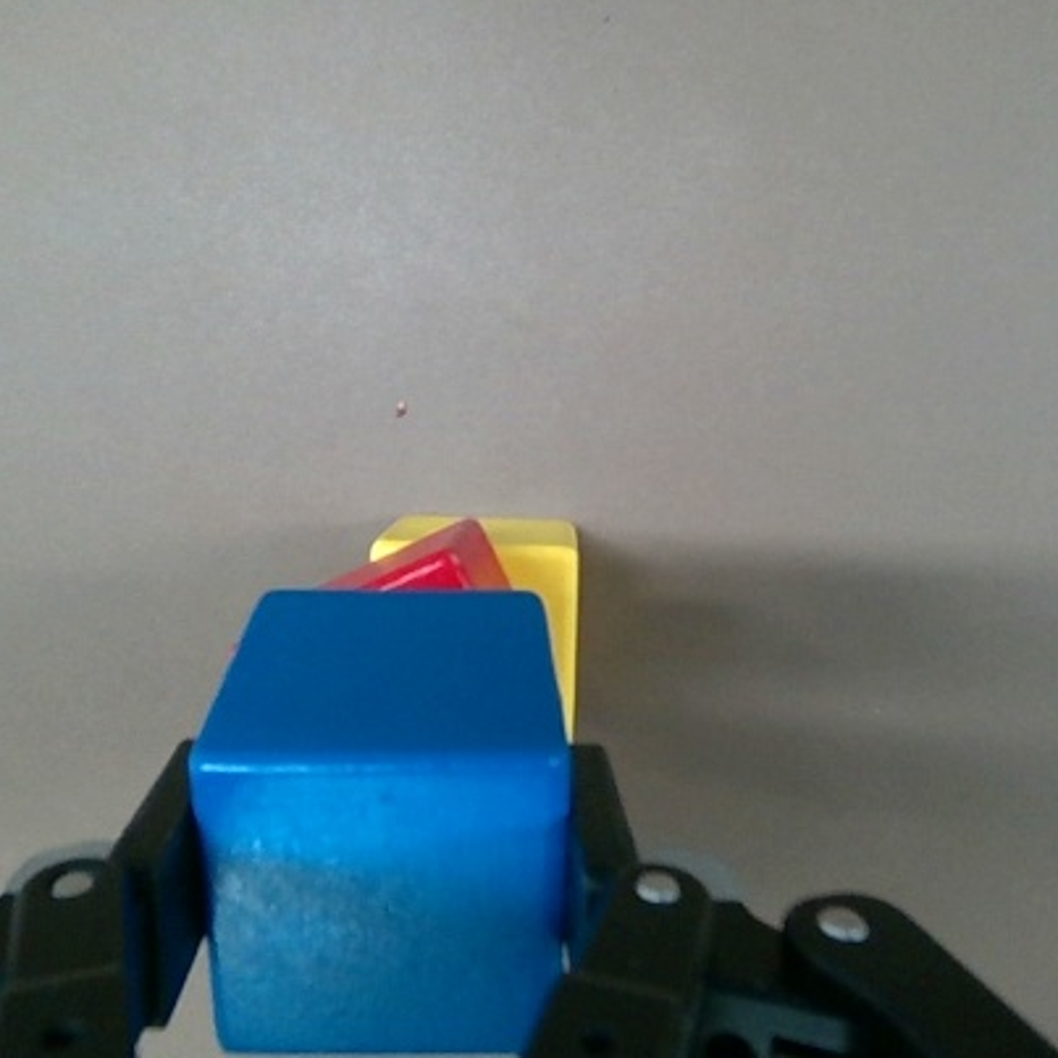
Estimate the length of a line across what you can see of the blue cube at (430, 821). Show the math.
Real size ~ 4.9 cm
Edge pixels: (198, 821), (568, 821)
Apparent size = 568 - 198 = 370 px
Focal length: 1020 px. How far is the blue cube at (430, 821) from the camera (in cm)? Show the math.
Depth = focal length * real size / apparent size = 1020 * 4.9 / 370 = 13.5 cm
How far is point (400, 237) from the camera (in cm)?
28.4
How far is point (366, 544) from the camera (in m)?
0.289
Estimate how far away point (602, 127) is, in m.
0.278
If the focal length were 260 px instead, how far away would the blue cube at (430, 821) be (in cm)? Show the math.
Depth = focal length * real size / apparent size = 260 * 4.9 / 370 = 3.4 cm
